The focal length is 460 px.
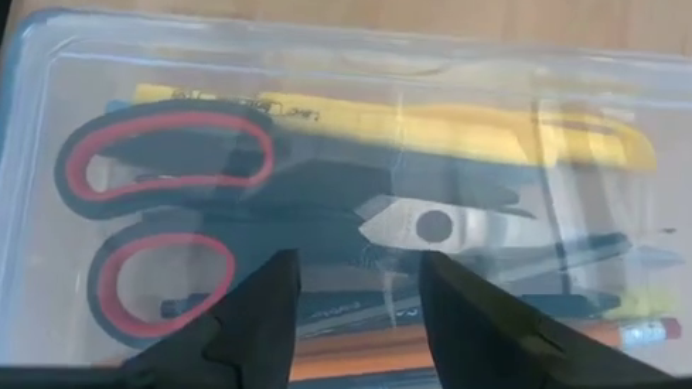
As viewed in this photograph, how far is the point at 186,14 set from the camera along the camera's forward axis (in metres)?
0.136

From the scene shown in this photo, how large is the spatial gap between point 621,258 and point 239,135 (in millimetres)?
121

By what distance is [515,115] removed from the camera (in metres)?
0.144

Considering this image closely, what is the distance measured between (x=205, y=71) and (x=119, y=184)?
0.044 metres

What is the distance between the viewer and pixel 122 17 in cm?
13.5

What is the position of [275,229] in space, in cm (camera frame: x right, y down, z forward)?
(-2.2, 1.1, 13.7)

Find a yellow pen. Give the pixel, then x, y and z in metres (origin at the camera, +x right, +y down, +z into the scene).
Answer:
(402, 123), at (0.017, -0.022, 0.142)

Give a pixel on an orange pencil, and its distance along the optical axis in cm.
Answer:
[358,369], 13.1 cm

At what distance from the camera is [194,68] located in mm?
138

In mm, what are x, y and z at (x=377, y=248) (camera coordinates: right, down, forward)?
(9, 16, 138)

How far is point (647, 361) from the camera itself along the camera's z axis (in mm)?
137

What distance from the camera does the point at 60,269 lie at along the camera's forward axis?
5.18 inches

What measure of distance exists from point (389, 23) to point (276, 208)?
0.065 metres

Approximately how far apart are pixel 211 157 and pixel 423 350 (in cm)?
8.5

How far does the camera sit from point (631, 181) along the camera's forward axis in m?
0.143

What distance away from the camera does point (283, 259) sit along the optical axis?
0.332 feet
